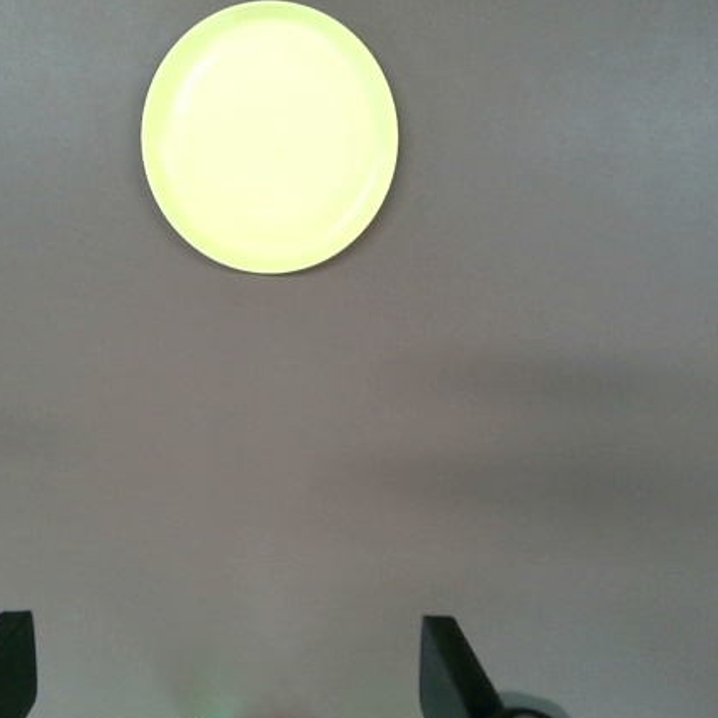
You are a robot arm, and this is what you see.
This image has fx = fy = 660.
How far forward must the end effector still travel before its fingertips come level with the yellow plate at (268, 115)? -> 0.343 meters
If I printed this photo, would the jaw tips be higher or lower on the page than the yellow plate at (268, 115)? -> lower
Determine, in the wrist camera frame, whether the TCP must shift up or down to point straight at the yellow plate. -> up
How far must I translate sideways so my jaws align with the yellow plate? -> 0.007 meters to the right
